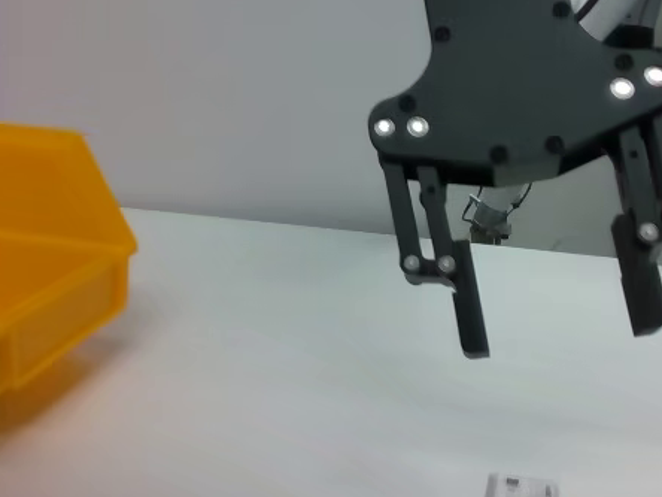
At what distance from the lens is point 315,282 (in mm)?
655

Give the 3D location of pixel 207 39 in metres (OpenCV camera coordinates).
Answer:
(-0.107, -0.181, 0.782)

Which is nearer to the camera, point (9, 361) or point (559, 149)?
point (559, 149)

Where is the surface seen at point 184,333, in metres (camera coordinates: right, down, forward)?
(-0.088, 0.051, 0.549)

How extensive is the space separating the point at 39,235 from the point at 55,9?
1.152 ft

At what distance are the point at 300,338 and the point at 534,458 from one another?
0.17 meters

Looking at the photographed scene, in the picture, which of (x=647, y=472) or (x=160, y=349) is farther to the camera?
(x=160, y=349)

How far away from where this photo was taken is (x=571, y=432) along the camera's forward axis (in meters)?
0.47

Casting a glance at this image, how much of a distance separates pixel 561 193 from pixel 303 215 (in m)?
1.63

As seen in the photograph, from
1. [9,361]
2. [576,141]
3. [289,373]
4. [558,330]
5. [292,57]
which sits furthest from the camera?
[292,57]

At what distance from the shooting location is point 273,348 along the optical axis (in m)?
0.54

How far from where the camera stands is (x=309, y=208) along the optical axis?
818mm

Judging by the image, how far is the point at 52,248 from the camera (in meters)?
0.50

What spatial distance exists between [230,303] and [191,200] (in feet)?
0.80

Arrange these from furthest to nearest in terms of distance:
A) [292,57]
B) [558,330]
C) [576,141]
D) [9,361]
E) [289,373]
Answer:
1. [292,57]
2. [558,330]
3. [289,373]
4. [9,361]
5. [576,141]

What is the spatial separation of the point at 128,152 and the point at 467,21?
0.57 metres

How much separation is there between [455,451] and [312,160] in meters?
0.41

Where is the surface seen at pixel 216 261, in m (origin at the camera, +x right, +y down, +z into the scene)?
(-0.086, 0.010, 0.687)

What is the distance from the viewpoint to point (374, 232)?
2.686ft

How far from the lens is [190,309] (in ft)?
1.93

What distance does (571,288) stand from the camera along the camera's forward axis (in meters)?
0.68

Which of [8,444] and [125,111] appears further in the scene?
[125,111]

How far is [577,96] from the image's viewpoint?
288mm
